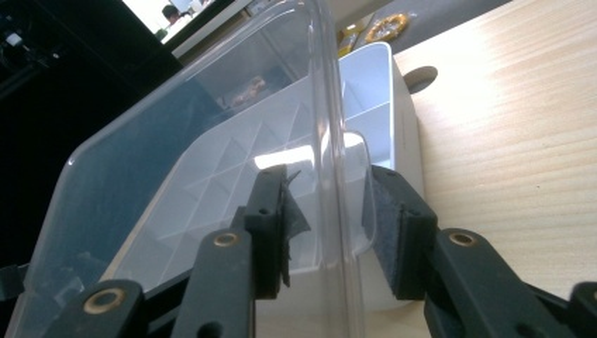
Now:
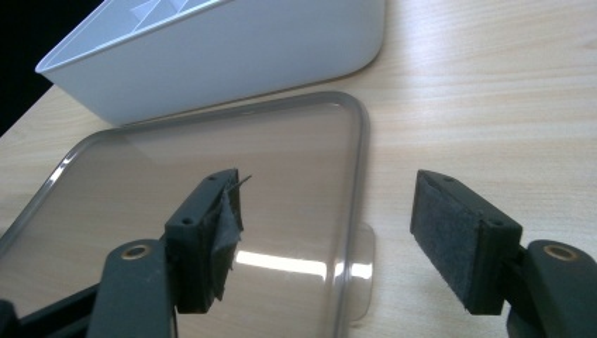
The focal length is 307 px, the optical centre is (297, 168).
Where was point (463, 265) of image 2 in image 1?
on the gripper
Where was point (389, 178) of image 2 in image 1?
out of view
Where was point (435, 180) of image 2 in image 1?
on the gripper
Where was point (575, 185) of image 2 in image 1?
out of view
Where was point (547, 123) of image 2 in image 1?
out of view
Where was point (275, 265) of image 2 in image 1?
out of view
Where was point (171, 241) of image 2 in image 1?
on the gripper
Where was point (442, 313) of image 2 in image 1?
out of view
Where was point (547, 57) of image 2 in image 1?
out of view
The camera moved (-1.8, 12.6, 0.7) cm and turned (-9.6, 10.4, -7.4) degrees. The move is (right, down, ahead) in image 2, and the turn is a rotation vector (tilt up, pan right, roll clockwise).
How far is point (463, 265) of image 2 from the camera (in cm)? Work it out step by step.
Match in image 1: it moves with the camera, so can't triangulate
Estimated depth ≈ 7.2 cm
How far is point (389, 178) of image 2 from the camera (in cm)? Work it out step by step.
Match in image 1: out of view, so can't triangulate
Estimated depth ≈ 16.4 cm
